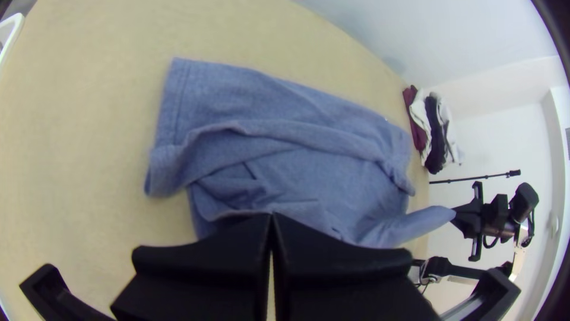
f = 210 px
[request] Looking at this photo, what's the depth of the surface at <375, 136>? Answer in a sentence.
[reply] The camera sees the surface at <375, 136> at a depth of 37.0 centimetres.
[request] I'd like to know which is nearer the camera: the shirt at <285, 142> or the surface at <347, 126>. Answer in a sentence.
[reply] Between the shirt at <285, 142> and the surface at <347, 126>, the lens is nearest to the shirt at <285, 142>.
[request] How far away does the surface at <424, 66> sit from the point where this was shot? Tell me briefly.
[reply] The surface at <424, 66> is at a depth of 67.6 centimetres.
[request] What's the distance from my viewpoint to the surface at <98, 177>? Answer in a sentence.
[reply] From the viewpoint of this photo, the surface at <98, 177> is 14.6 centimetres away.
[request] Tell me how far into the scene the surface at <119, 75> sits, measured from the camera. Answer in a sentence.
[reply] Measured from the camera, the surface at <119, 75> is 16.2 centimetres away.
